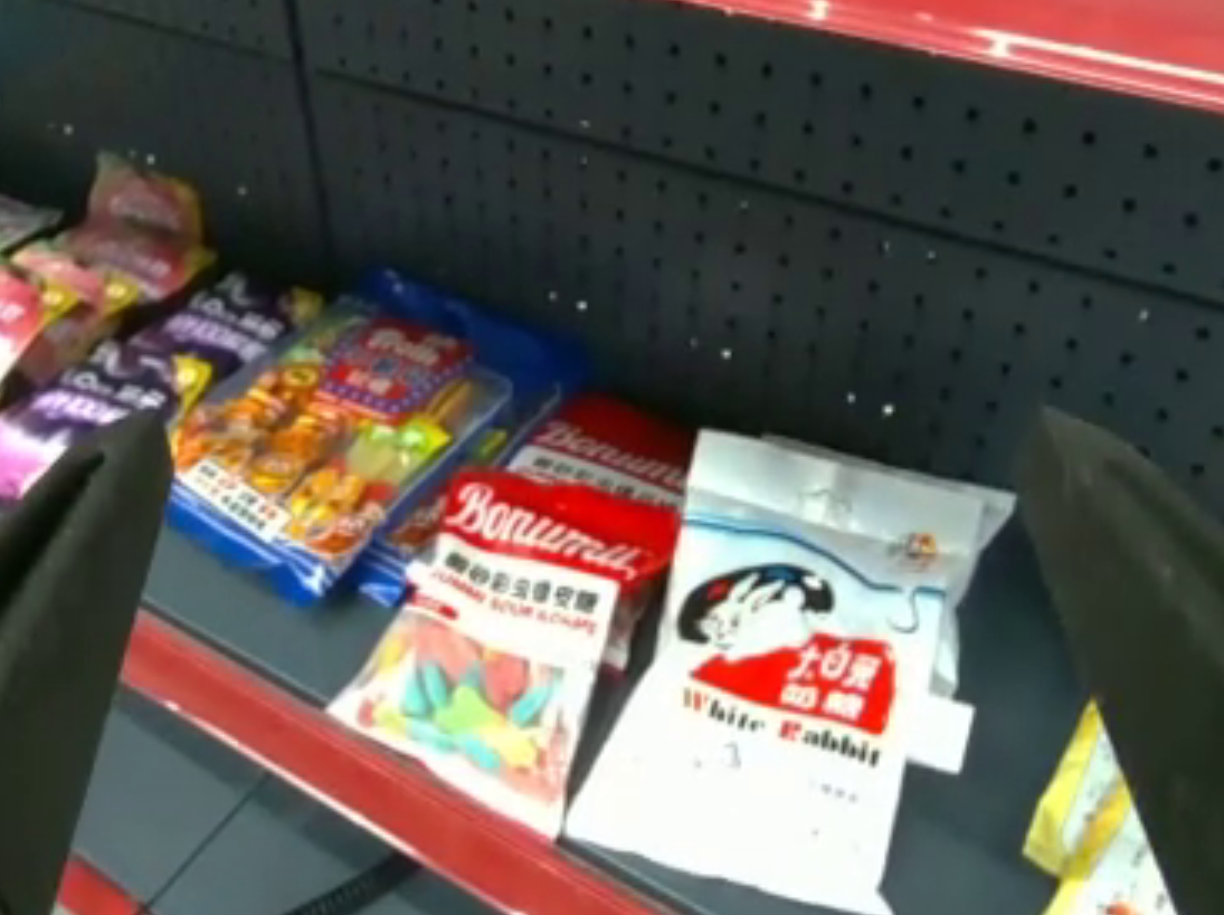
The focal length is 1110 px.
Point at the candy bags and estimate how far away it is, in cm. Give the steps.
Location: (508, 584)
Endpoints: (440, 776), (584, 488)
Size in pixels = √((584 − 440)² + (776 − 488)²) = 322 px
Actual size ≈ 16.8 cm
Depth = focal length × actual size / size in pixels = 1110 × 16.8 / 322 = 57.9 cm
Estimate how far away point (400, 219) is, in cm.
72.7
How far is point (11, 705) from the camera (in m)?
0.088
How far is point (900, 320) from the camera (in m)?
0.583
